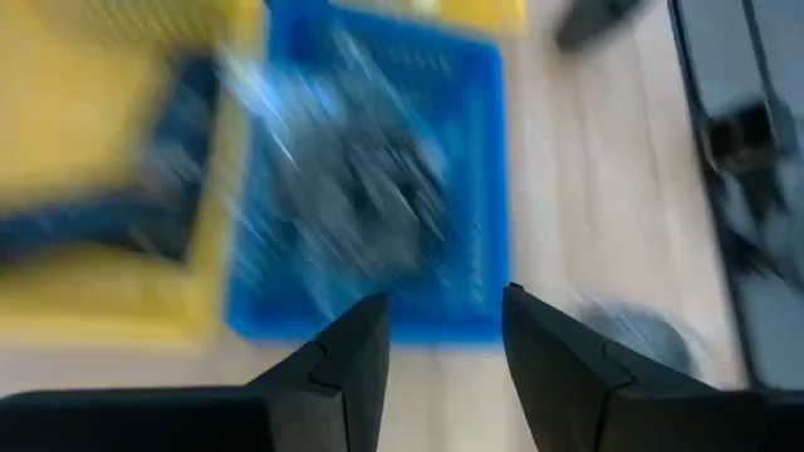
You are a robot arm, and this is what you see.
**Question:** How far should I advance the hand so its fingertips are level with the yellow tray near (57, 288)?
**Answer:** 5.4 centimeters

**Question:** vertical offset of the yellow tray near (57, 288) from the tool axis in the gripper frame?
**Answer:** 2.6 centimeters down

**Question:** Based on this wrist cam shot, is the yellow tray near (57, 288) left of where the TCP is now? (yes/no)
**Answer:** yes

